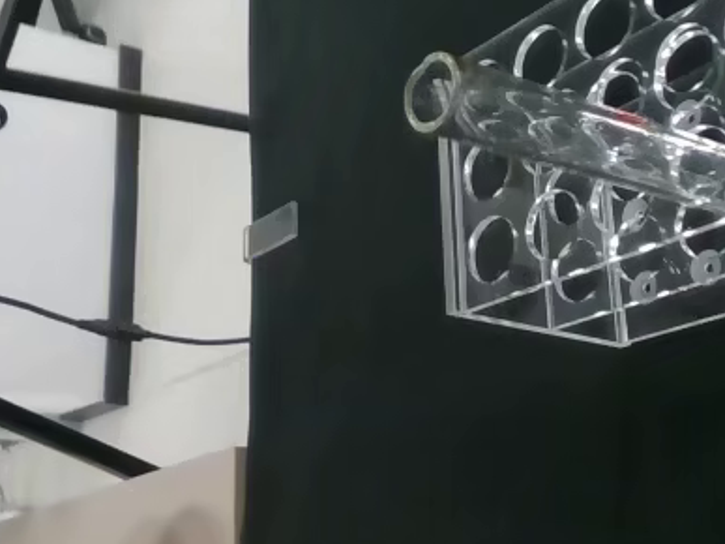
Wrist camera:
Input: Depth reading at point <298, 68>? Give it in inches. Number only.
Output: 22
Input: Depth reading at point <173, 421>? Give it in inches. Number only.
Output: 87
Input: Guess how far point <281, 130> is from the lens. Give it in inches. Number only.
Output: 22
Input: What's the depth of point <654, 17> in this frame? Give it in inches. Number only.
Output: 11
